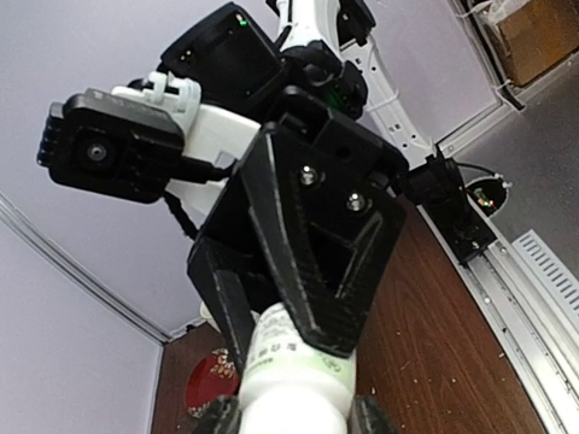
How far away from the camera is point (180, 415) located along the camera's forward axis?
2.468 ft

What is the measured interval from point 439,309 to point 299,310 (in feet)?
1.678

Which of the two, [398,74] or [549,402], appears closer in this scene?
[549,402]

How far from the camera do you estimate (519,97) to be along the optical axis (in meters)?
0.717

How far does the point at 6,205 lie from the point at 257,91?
86.7cm

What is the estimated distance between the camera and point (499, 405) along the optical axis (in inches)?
15.65

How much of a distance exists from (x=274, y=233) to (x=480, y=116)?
786 mm

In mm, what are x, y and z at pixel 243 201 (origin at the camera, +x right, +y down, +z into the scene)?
(-18, -6, 161)

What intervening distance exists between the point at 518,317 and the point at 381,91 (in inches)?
13.66

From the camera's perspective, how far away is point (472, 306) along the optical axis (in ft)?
1.701

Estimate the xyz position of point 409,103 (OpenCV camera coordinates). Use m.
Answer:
(0.238, -0.225, 0.760)

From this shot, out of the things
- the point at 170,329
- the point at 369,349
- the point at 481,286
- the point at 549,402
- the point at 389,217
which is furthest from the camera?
the point at 170,329

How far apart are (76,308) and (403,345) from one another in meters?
0.735

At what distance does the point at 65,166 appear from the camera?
136 mm

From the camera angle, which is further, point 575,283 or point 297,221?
point 575,283

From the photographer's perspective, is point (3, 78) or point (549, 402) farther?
point (3, 78)

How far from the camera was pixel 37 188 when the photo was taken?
0.794 metres

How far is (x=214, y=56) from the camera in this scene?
209mm

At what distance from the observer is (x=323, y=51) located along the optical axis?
29.2 cm

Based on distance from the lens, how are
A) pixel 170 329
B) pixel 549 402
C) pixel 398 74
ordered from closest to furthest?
pixel 549 402, pixel 398 74, pixel 170 329

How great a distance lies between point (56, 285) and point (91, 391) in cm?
26.4

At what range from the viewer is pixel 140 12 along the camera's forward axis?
0.628m

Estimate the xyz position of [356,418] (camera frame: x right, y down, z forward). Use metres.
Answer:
(0.015, 0.046, 0.085)
